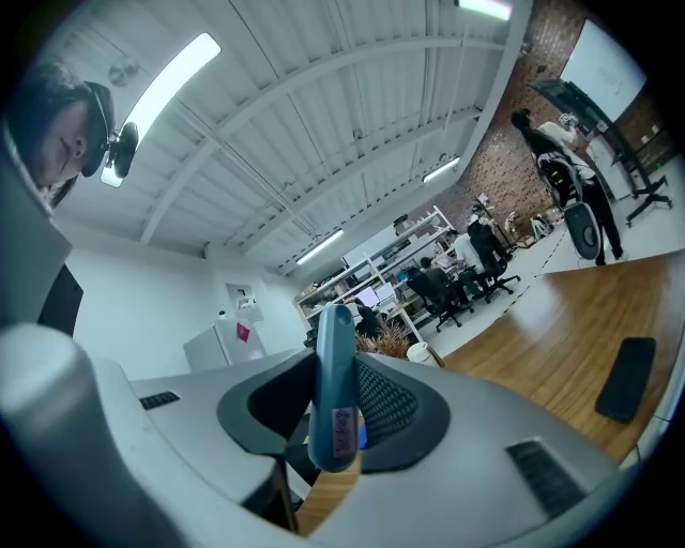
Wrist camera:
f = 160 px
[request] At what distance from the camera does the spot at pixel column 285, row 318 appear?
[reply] 2.79 m.
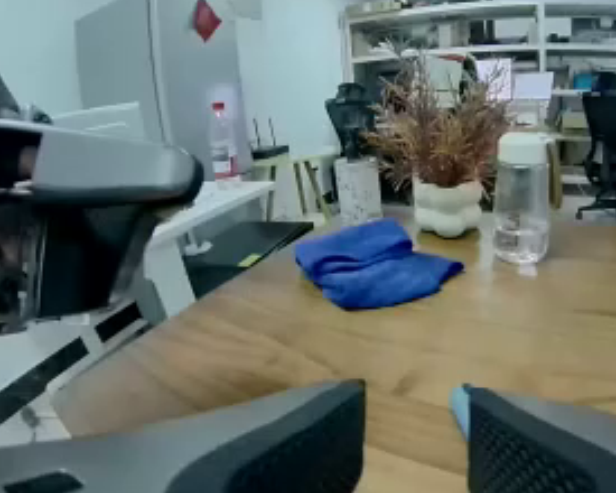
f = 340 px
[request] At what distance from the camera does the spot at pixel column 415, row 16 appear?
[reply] 2.66 m.
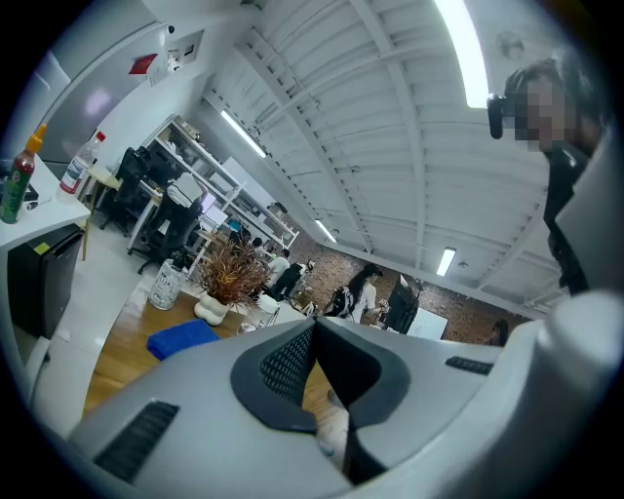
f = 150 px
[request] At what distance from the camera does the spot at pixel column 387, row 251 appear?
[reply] 3.95 m.
